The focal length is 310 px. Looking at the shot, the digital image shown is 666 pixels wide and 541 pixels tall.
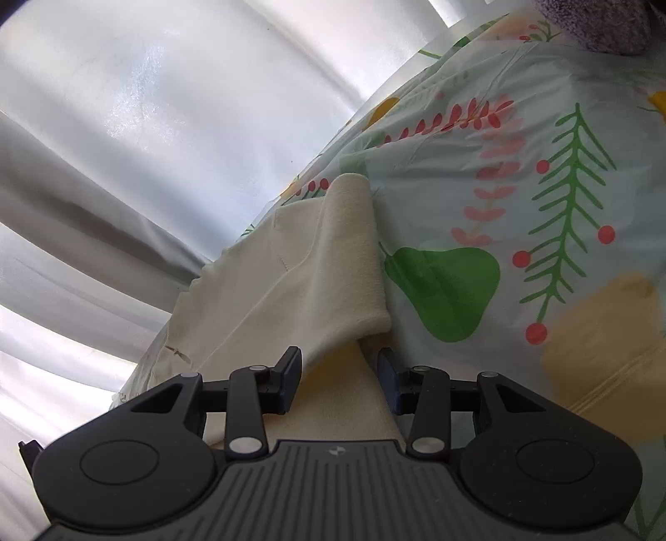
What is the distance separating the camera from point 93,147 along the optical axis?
291 mm

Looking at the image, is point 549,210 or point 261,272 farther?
point 261,272

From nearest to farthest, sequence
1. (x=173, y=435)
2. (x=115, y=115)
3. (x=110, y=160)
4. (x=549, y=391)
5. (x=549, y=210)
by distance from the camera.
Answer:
1. (x=173, y=435)
2. (x=549, y=391)
3. (x=549, y=210)
4. (x=115, y=115)
5. (x=110, y=160)

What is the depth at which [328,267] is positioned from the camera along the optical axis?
0.646 feet

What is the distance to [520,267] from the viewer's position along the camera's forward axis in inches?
5.44

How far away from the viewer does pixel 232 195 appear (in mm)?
429

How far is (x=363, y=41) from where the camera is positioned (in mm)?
307

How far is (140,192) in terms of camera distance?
0.36 metres

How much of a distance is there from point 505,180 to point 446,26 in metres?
0.32

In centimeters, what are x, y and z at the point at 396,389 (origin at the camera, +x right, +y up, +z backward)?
(1.8, -3.4, -9.3)

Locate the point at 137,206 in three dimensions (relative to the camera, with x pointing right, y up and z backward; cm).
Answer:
(-29.4, 11.0, -37.6)

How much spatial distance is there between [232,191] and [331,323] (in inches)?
13.46

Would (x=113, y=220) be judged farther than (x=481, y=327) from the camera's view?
Yes

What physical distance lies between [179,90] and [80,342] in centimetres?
52.1

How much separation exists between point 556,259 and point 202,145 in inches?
16.18

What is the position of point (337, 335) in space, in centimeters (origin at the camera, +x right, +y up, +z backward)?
(0.0, -2.7, -15.2)

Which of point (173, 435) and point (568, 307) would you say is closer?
point (173, 435)

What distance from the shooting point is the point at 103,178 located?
0.33 metres

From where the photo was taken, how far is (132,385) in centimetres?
51.9

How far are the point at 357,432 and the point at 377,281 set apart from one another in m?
0.09

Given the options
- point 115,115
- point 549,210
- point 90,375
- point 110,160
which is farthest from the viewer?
point 90,375

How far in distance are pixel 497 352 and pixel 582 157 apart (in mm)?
116

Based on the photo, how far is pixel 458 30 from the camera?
0.895ft
